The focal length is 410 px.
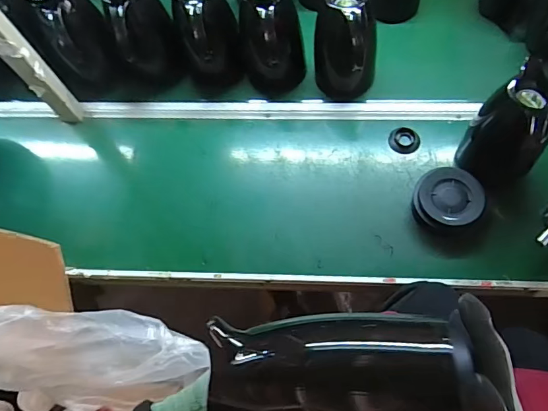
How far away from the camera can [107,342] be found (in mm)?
625

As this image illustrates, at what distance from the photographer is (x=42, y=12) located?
0.779m

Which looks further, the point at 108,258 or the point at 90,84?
the point at 90,84

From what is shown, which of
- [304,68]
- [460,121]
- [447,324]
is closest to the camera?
[447,324]

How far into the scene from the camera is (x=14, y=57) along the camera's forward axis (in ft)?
2.485

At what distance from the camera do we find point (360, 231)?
2.379ft

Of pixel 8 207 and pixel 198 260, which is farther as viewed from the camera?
pixel 8 207

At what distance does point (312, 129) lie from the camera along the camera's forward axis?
0.845 metres

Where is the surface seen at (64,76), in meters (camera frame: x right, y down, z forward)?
(-0.431, -0.268, 0.903)

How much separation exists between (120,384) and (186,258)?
0.722 feet

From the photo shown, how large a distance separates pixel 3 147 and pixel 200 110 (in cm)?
43.7

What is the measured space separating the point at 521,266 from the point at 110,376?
2.304ft

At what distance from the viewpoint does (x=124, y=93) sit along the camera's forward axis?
3.098 feet

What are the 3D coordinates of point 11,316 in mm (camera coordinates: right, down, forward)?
(-332, 142, 567)

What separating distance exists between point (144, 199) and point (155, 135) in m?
0.144

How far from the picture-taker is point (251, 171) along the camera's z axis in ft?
2.656

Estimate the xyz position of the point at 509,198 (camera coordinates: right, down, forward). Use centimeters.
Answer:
(41.4, -1.2, 68.1)

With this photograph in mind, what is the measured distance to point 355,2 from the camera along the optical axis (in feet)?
2.339

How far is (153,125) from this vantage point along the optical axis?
36.86 inches

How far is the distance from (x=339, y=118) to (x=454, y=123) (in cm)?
23.1

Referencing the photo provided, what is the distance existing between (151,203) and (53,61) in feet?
1.146

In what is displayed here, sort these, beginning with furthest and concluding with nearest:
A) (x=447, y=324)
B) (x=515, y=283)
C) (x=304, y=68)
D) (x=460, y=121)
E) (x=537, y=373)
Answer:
(x=304, y=68), (x=460, y=121), (x=515, y=283), (x=537, y=373), (x=447, y=324)
